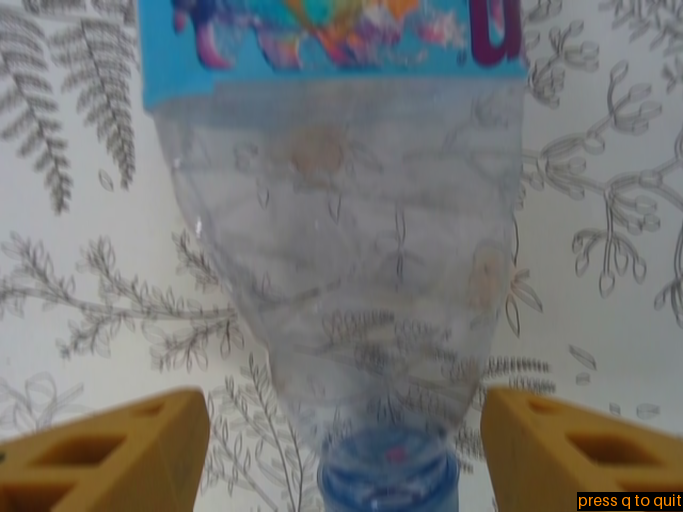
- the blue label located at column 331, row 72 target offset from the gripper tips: 2 millimeters to the left, 69 millimeters up, 2 millimeters back
